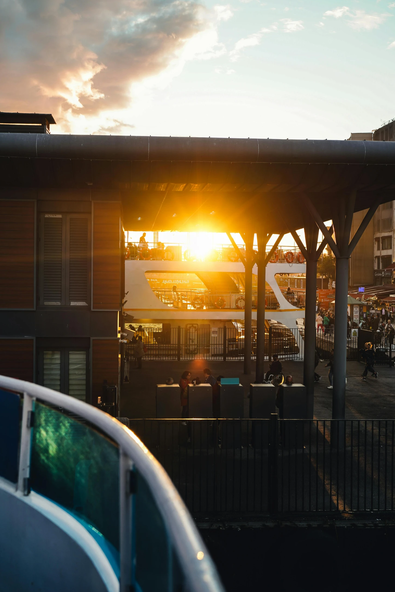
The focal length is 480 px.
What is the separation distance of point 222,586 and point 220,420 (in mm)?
8212

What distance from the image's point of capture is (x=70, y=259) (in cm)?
1207

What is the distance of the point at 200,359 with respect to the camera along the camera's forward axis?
2455 cm

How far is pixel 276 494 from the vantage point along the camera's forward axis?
743 cm

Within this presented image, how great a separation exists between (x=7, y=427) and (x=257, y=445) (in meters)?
8.74

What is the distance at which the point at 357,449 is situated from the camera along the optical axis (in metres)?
10.7

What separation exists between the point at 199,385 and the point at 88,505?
916 centimetres

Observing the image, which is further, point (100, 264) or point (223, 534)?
point (100, 264)

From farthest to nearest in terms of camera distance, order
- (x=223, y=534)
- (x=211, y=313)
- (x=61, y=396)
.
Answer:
(x=211, y=313), (x=223, y=534), (x=61, y=396)

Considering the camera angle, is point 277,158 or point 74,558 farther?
point 277,158

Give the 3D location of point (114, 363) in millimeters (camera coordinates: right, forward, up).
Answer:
(-2078, 11977, -1696)

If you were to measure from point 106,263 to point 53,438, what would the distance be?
9375 mm

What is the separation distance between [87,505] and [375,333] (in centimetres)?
2631

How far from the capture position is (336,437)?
1009 centimetres

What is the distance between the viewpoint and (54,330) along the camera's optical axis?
11.9 m

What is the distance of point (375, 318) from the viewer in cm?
3245

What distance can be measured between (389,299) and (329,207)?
43.4 metres

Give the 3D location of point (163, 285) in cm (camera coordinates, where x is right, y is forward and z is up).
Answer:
(-262, 3665, 83)

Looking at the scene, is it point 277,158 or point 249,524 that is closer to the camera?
point 249,524

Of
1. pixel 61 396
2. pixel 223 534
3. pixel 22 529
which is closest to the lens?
pixel 61 396

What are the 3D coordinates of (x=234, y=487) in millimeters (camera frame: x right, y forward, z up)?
(585, 7641, -3070)

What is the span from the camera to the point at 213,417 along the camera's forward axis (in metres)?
12.4

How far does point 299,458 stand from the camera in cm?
992
